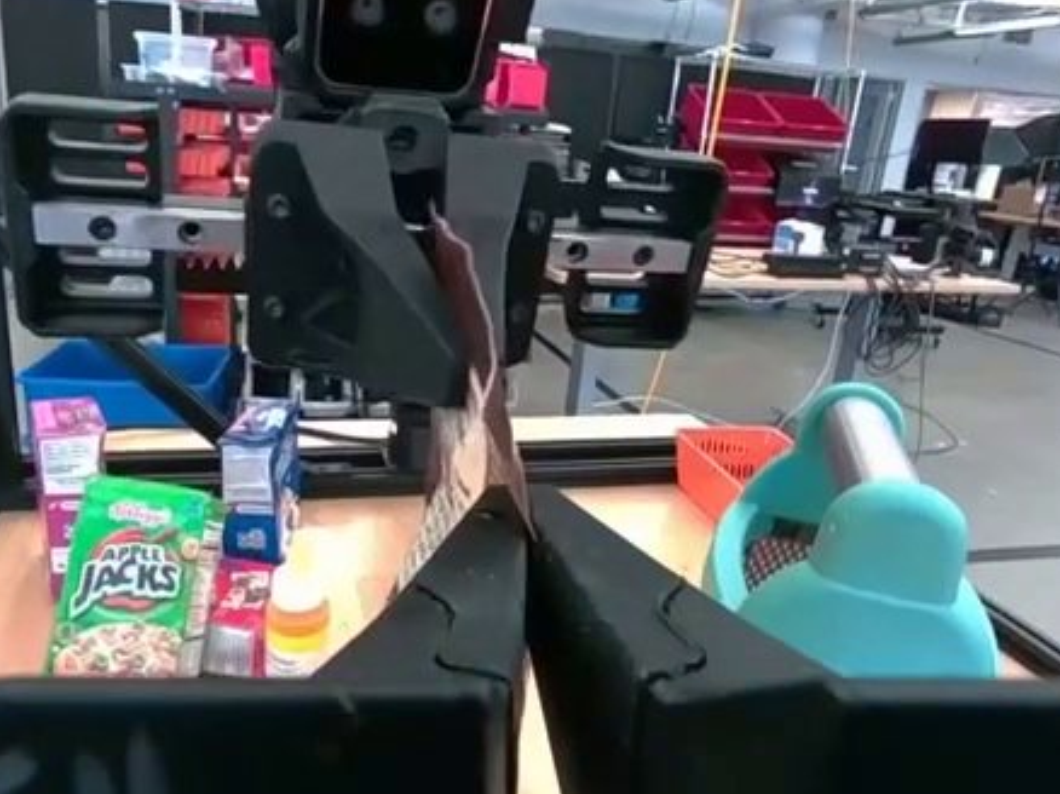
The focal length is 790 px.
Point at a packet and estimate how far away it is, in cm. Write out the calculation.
Location: (136, 538)
Edges: (67, 570), (193, 595)
Apparent size = √((193 − 67)² + (595 − 570)²) = 128 px
Real size ≈ 7.2 cm
Distance = focal length × real size ÷ apparent size = 790 × 7.2 ÷ 128 = 44.4 cm
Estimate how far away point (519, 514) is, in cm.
9.4
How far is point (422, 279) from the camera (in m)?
0.148
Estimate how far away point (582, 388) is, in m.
2.951
